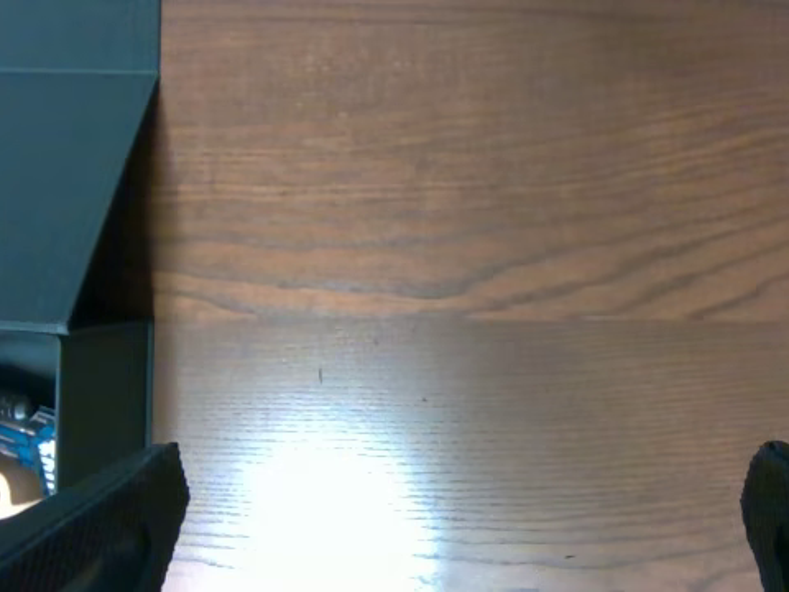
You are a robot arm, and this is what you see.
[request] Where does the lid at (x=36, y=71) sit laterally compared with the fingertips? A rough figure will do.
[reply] 28 cm to the left
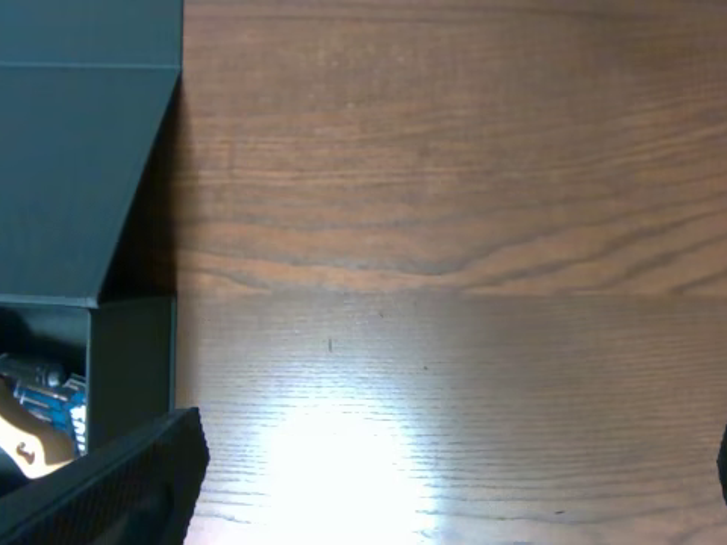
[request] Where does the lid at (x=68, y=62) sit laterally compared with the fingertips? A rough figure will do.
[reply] 28 cm to the left
